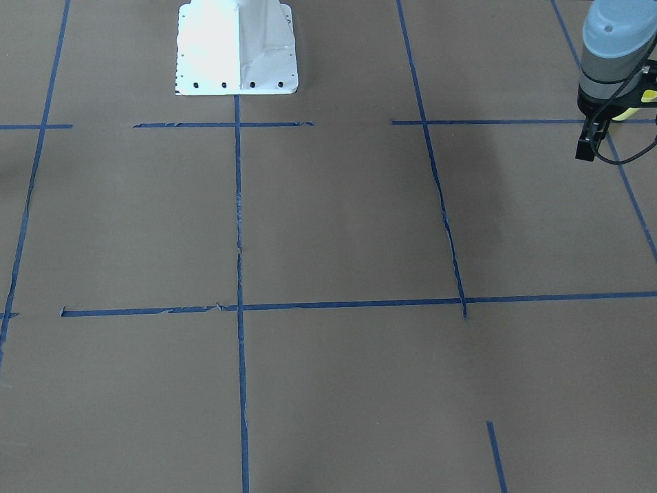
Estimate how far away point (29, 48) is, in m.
1.062
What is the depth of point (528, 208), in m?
0.951
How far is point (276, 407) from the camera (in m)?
0.771
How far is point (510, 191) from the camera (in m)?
0.964
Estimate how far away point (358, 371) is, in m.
0.802
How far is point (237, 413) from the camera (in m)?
0.765
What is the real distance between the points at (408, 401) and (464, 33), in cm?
87.5
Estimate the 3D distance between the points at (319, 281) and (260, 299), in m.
0.113
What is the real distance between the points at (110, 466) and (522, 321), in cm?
73.2
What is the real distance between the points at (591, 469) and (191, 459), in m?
0.631
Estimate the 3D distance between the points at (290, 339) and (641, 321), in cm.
63.5
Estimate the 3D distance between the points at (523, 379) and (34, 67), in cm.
115.4
